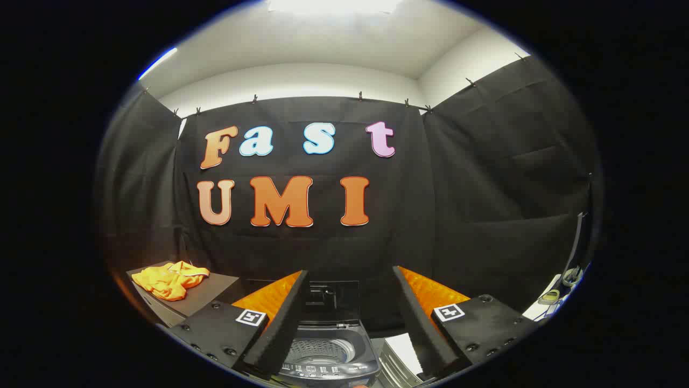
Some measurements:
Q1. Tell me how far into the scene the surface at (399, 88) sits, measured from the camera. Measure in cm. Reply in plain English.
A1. Around 137.8 centimeters.

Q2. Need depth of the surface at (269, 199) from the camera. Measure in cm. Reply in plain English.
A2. It's 92.9 centimeters away.

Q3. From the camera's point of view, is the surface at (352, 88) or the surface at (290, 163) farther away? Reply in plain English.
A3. The surface at (352, 88) is deeper.

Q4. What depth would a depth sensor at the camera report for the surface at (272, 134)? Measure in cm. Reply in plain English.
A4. I'd say 97.8 centimeters.

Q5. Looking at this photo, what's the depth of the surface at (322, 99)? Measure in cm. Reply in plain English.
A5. About 106.5 centimeters from the camera.

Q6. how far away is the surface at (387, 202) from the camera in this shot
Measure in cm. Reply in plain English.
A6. About 103.9 centimeters.

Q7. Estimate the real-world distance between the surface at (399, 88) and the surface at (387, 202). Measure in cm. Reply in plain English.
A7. That's roughly 137.1 centimeters.

